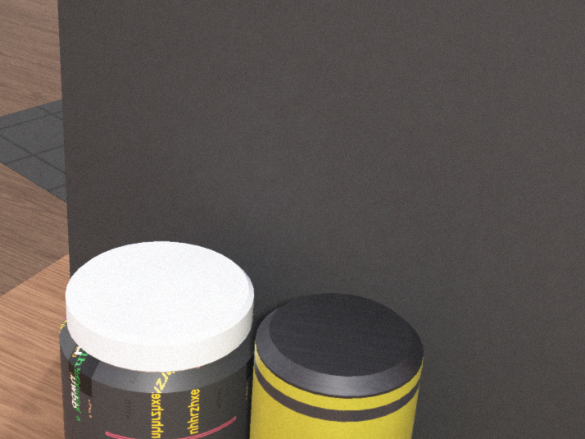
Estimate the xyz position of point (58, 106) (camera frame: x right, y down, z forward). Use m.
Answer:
(-0.182, -0.088, 0.800)

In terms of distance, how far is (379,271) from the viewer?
0.383 metres

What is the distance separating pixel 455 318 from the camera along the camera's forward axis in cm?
36.7

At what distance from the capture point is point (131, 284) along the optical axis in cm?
38.3

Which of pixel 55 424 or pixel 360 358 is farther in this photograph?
pixel 55 424

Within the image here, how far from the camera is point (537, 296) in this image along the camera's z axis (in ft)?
1.121

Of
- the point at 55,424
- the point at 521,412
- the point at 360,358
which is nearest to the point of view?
the point at 360,358

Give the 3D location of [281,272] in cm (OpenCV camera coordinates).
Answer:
(-0.4, 2.1, 41.7)

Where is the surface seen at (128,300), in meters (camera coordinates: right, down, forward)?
(-0.059, 0.029, 0.373)

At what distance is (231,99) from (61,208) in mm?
1713

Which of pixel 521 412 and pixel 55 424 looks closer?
pixel 521 412

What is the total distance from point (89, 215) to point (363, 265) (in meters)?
0.161

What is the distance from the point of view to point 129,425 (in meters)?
0.367

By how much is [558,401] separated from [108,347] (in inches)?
6.11

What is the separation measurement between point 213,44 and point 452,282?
0.425ft

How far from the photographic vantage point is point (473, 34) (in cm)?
32.3

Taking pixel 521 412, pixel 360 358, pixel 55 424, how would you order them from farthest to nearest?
pixel 55 424, pixel 521 412, pixel 360 358

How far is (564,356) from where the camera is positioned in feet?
1.126

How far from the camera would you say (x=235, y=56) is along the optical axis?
392 millimetres

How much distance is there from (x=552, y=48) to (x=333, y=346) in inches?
4.38

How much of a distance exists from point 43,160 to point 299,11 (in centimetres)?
39.4

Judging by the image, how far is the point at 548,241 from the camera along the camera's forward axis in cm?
33.2
